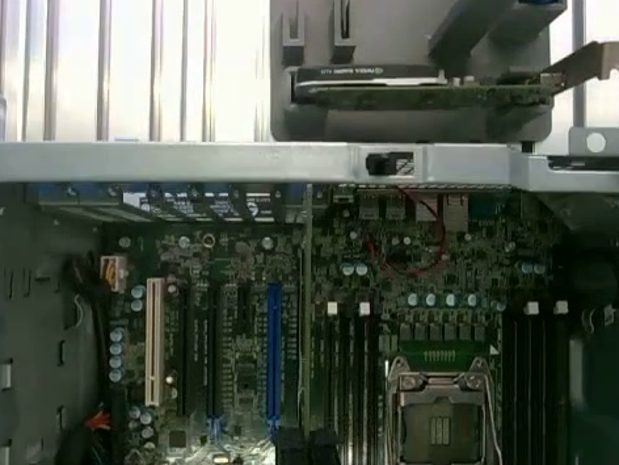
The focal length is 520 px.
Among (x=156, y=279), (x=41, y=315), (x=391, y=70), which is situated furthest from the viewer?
(x=156, y=279)

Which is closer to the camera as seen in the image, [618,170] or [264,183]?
[264,183]

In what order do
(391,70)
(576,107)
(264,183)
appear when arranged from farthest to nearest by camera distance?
(576,107), (391,70), (264,183)

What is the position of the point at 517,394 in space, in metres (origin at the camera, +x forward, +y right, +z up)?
(0.363, 0.145, -0.113)

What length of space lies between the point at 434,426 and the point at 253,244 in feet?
0.583

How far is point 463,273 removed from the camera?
369 mm

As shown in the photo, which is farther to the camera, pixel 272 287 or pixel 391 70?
pixel 272 287

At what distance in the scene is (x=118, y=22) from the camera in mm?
386

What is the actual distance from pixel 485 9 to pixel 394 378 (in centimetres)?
24.3

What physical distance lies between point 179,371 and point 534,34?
35.2 cm

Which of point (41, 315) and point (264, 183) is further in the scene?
point (41, 315)

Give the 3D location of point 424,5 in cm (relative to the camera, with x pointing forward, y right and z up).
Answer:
(39.2, 8.4, 16.7)

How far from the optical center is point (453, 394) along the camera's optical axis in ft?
1.167

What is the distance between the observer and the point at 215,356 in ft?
1.153

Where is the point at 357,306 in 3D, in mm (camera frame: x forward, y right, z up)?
(352, 32, -51)

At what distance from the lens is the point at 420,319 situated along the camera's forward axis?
0.364m

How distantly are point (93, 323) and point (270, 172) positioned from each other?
204mm

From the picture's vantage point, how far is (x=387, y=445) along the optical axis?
0.355m

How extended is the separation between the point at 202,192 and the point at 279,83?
16.6 centimetres

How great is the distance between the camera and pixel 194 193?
0.250m

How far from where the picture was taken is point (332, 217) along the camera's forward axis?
1.198 feet

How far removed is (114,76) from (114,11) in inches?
1.99

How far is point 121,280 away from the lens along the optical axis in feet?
1.112
